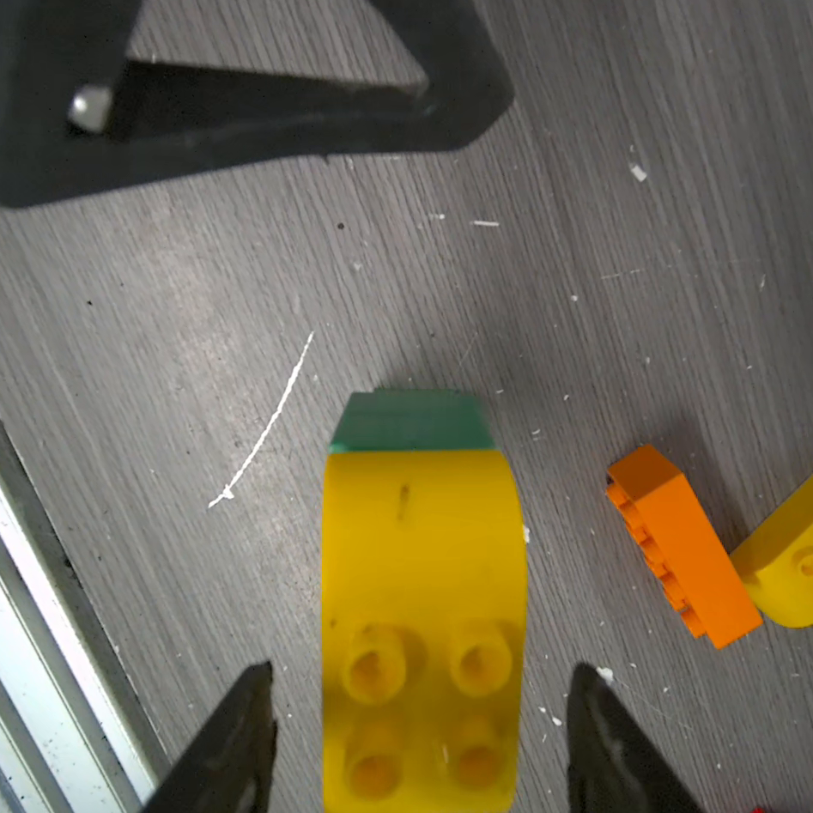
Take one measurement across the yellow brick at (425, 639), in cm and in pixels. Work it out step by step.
Real size ≈ 3.0 cm
Opposite edges: (322, 640), (523, 639)
Size in the image = √((523 − 322)² + (640 − 639)²) = 201 px
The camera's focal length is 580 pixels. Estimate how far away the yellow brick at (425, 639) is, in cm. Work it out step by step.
Depth = focal length × real size / size in the image = 580 × 3.0 / 201 = 8.7 cm
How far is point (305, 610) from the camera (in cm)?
23.8
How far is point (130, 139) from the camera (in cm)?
7.6
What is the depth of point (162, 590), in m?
0.236
